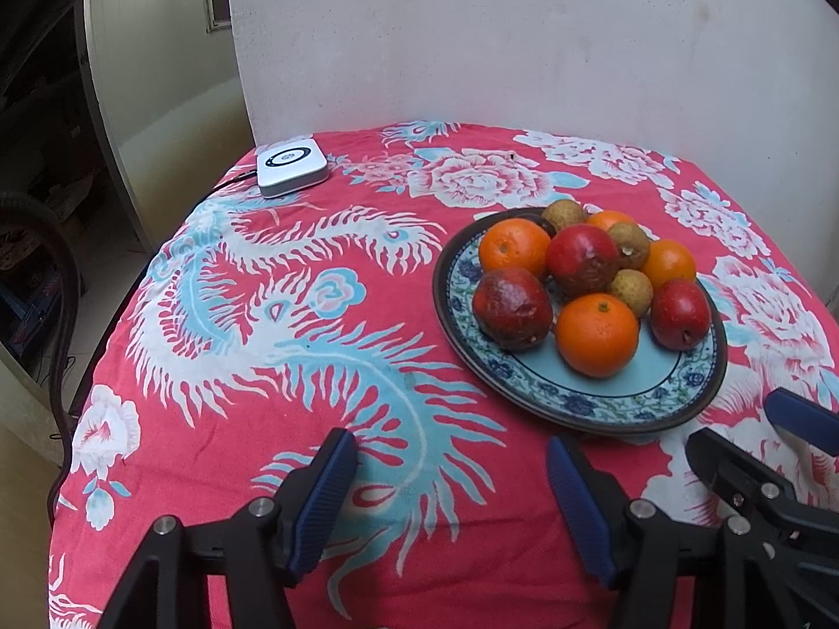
1. If this photo were printed across a two-page spread, which page would the patterned plate @ column 662, row 389 be on, right or left?
Right.
2. To move the tan fruit @ column 630, row 287 away from the middle of the image, do I slide it left or right?
Right.
